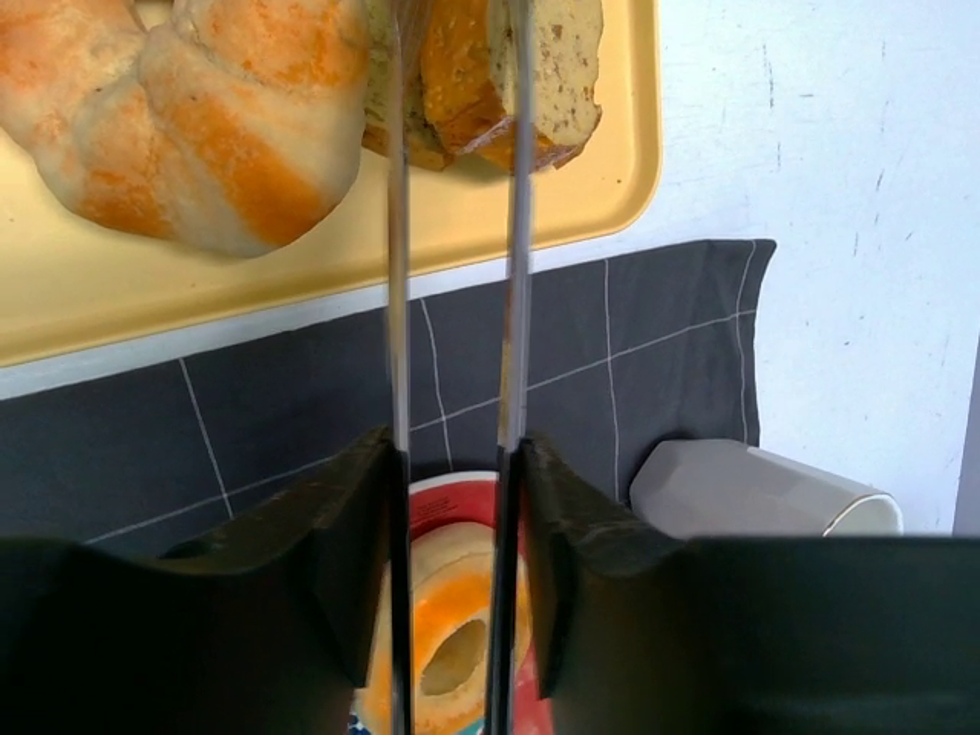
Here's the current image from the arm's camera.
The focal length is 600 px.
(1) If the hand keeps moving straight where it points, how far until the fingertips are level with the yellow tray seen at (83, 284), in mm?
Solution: 64 mm.
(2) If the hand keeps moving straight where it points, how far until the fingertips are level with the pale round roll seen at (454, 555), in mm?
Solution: 15 mm.
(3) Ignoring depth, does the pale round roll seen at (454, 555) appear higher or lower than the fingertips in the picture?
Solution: Lower.
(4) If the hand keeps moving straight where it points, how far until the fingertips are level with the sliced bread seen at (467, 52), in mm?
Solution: 103 mm.
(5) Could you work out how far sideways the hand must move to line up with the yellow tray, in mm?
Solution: Left: 125 mm.
